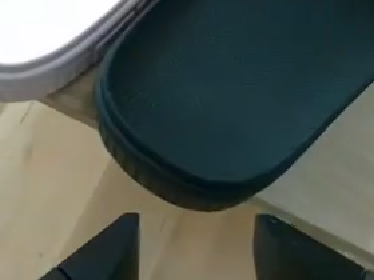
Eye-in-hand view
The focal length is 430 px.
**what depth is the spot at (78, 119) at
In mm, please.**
About 173 mm.

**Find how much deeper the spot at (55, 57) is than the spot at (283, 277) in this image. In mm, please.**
About 62 mm.

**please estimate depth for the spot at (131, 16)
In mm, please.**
About 162 mm.

